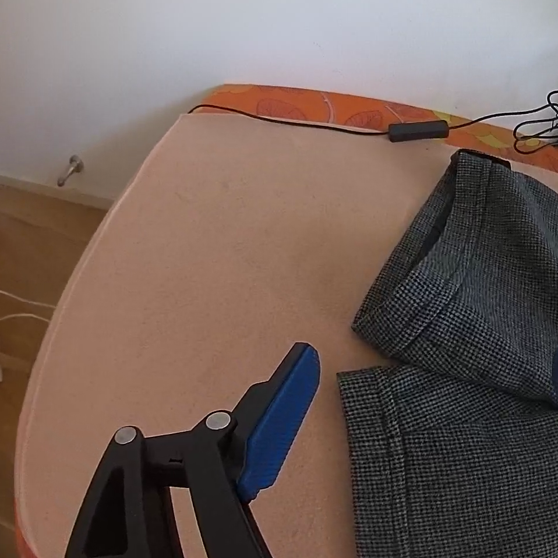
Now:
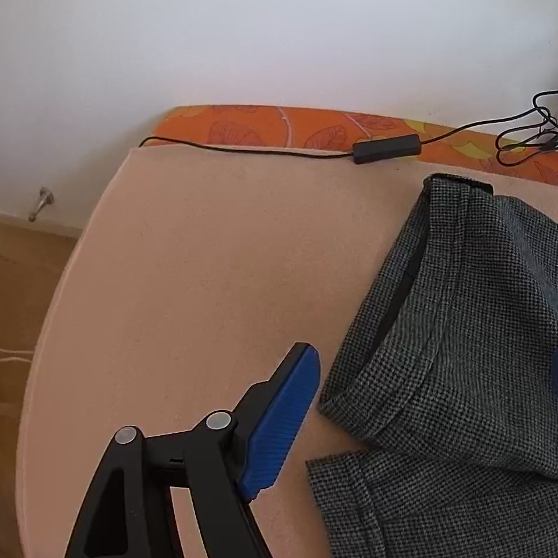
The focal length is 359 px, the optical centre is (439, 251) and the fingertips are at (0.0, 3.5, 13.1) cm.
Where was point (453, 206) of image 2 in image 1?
[476, 176]
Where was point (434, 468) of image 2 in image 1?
[454, 387]
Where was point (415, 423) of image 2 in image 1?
[441, 337]
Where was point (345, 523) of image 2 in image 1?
[368, 431]
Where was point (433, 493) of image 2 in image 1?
[451, 410]
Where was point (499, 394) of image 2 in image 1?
[513, 325]
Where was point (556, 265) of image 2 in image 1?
out of view
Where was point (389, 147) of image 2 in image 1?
[420, 129]
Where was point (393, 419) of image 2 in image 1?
[422, 332]
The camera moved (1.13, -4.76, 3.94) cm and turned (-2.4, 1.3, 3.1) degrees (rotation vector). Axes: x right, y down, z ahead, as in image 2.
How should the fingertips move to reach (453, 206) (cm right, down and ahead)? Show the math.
Match in image 1: (476, 176)
Lens distortion: small
With the camera's turn undone = (476, 176) rotated by (2.4, -1.3, -3.1) degrees = (464, 159)
Parallax in y = 159 - 206 = -47 px
Pixels from centre = 159 - 251 = -92 px
Depth = (focal length * move down - pixels from centre * move ahead) / parallax = (359 * (-4.76) - (-92) * 3.94) / (-47) = (-1708.84 - (-362.48)) / (-47) = -1346.36 / (-47) = 28.6 cm
Right of the camera = (x - centre x) * depth / focal length = (453 - 439) * 28.6 / 359 = 1.1 cm
Down from the camera = (y - centre y) * depth / focal length = (206 - 251) * 28.6 / 359 = -3.6 cm
Offset = (right, down, depth) - fingertips = (1.1, -3.6, 28.6) - (0.0, 3.5, 13.1) = (1.1, -7.1, 15.5) cm
Is that point where the fingertips would close? no
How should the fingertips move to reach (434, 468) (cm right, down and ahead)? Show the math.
Match in image 1: (454, 387)
Lens distortion: too large to triangulate
Estimated depth ≈ 17.6 cm
Right of the camera ≈ -0.3 cm
Down from the camera ≈ 12.3 cm
Offset = (right, down, depth) - fingertips = (-0.3, 12.3, 17.6) - (0.0, 3.5, 13.1) = (-0.3, 8.8, 4.5) cm
Is that point where the fingertips would close? no
